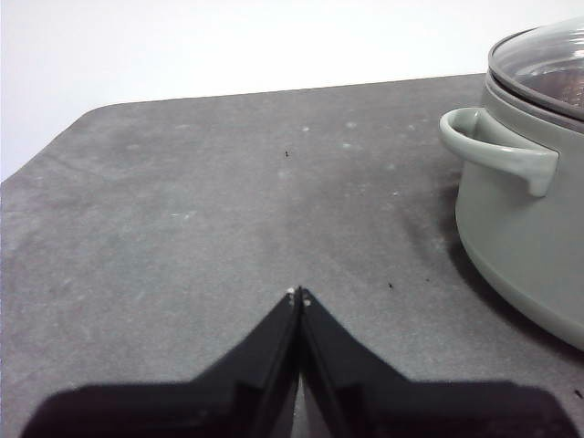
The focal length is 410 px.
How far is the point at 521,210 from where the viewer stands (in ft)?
0.729

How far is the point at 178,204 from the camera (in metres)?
0.418

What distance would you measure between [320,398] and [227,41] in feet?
2.264

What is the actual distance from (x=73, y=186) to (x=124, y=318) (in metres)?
0.243

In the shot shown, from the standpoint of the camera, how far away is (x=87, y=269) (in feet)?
1.119

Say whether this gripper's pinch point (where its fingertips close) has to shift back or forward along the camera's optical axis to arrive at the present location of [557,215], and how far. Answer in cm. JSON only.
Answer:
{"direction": "forward", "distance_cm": 7.3}

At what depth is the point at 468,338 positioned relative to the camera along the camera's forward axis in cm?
25.8

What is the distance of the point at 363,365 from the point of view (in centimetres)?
8.4

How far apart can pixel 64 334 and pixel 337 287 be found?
0.626 feet

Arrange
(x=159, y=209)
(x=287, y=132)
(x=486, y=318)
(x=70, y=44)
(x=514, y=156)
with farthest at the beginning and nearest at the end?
(x=70, y=44)
(x=287, y=132)
(x=159, y=209)
(x=486, y=318)
(x=514, y=156)

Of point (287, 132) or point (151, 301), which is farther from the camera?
point (287, 132)

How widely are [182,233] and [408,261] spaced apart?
0.655ft

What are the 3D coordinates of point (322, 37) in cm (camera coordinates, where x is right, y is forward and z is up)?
(3.9, 68.9, 30.1)

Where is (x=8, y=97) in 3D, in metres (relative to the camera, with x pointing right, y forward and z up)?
(-0.492, 0.703, 0.208)

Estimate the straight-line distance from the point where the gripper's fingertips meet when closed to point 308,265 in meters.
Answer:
0.194

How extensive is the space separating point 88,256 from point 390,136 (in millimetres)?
371

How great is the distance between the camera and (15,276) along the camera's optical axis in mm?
340

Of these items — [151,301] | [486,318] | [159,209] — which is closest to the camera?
[486,318]

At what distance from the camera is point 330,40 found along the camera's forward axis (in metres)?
0.692

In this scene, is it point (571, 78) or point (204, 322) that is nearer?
point (204, 322)

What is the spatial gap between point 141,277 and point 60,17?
544mm

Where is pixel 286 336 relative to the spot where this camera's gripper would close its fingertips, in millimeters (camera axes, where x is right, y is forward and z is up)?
(-3, -34, -1)

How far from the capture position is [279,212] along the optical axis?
395 mm

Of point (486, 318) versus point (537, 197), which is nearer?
point (537, 197)

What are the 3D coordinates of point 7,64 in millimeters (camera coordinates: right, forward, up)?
(-476, 676, 254)

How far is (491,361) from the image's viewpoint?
243mm

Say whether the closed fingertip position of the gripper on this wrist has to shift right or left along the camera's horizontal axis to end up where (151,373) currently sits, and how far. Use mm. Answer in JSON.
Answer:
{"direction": "left", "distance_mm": 89}
